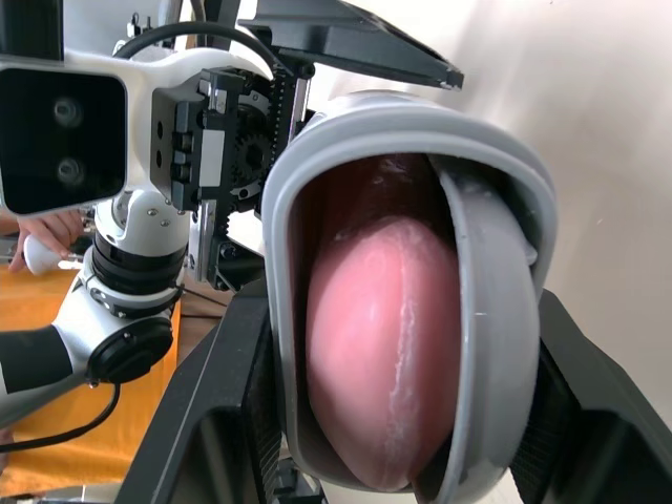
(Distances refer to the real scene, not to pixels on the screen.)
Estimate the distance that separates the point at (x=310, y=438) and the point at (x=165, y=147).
My estimate is 11.5 centimetres.

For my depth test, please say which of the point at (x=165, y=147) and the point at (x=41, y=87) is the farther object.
It's the point at (x=165, y=147).

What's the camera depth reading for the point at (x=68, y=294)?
Roughly 30.1 centimetres from the viewpoint.

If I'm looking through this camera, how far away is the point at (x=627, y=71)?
That's 12.0 centimetres.

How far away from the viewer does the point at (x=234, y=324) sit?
Around 6.8 centimetres.

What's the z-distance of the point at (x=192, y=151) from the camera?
It's 13.6 centimetres away.

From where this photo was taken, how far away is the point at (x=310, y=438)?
The depth is 6.9 centimetres.

